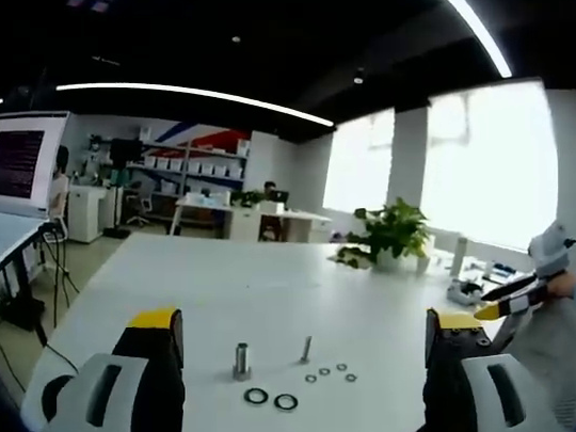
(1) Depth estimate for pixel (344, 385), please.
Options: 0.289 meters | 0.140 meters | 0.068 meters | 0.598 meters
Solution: 0.289 meters
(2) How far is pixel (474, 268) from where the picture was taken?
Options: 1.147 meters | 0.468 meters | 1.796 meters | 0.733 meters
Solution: 1.147 meters
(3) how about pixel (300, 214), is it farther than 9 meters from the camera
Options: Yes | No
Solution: No
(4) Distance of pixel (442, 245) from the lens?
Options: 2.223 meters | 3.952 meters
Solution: 2.223 meters
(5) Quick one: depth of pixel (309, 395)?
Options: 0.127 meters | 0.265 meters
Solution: 0.265 meters
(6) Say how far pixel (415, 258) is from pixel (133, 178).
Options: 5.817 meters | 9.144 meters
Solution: 5.817 meters
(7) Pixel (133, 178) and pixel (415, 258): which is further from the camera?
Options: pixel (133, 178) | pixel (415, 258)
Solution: pixel (133, 178)
